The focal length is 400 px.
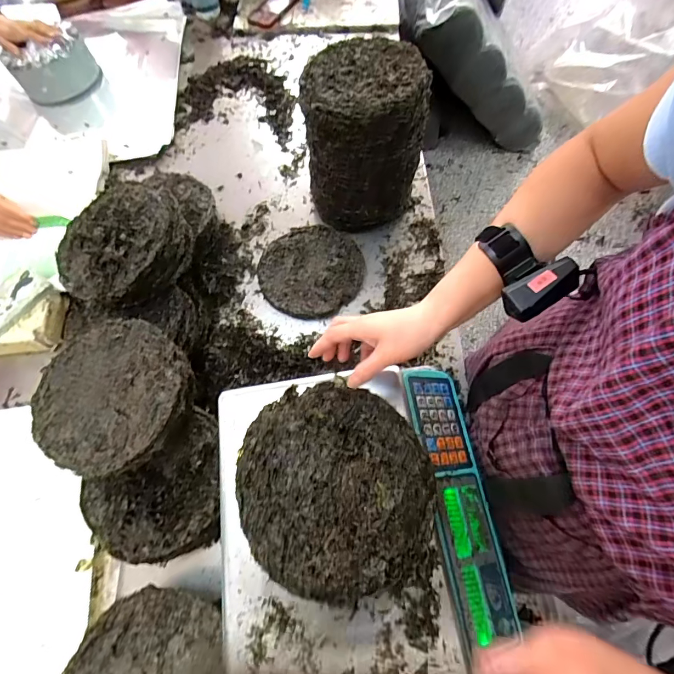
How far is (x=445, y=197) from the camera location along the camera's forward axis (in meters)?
1.763

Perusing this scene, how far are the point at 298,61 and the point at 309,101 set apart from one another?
53.1 cm

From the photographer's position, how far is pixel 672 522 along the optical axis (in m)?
0.254

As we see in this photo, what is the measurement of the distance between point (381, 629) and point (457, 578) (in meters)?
0.104

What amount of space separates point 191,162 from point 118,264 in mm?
419

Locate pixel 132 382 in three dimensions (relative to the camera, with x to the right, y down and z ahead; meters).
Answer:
(-0.269, 0.059, 0.530)

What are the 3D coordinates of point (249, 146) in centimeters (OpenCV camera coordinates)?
(-20.5, -44.6, 91.1)

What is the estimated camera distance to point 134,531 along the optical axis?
0.535 m

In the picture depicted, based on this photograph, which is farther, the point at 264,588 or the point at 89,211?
the point at 89,211

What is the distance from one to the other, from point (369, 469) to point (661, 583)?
24.0 centimetres

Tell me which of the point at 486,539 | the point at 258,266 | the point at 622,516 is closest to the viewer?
the point at 622,516

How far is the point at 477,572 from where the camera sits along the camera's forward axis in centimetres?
47.7

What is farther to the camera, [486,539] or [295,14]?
[295,14]

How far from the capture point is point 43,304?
717mm

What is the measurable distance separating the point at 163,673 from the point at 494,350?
0.541 m

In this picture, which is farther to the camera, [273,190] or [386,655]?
[273,190]

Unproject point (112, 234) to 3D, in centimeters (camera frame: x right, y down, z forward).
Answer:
(-34.7, -15.9, 60.8)

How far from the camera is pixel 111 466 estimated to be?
0.496 meters

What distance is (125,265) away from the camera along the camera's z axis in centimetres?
59.8

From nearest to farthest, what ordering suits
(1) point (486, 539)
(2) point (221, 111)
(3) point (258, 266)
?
1. (1) point (486, 539)
2. (3) point (258, 266)
3. (2) point (221, 111)

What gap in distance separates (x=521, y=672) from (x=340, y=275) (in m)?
0.602

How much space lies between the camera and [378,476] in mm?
430

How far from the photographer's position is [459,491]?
50.6 centimetres
